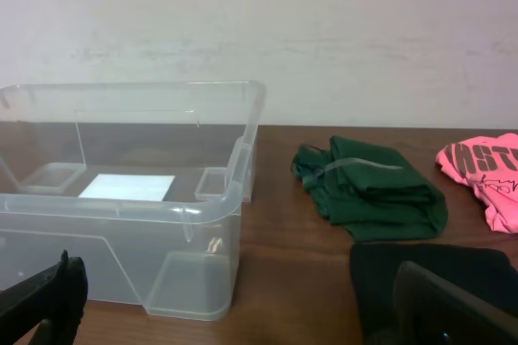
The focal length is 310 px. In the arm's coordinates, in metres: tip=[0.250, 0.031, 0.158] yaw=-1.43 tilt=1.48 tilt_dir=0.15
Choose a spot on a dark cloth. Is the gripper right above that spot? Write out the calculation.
Dark cloth: at (373, 195)
Where the gripper would land: below the picture
Gap right in the picture ≈ 0.131 m
Gap up in the picture ≈ 0.216 m
Picture right, in the arm's axes = (cos(yaw), sin(yaw)) = (cos(-1.43), sin(-1.43)) = (0.140, -0.990)
Picture up, in the arm's axes = (-sin(yaw), cos(yaw)) = (0.990, 0.140)
Move = gap right * picture right + gap up * picture up = 0.131 * (0.140, -0.990) + 0.216 * (0.990, 0.140) = (0.232, -0.099) m
Target = tip + move = (0.250, 0.031) + (0.232, -0.099) = (0.482, -0.068) m
Length of the move = sqrt(0.232^2 + (-0.099)^2) = 0.252 m
Lined up (within 0.02 m)? 0.252 >= 0.02, so no
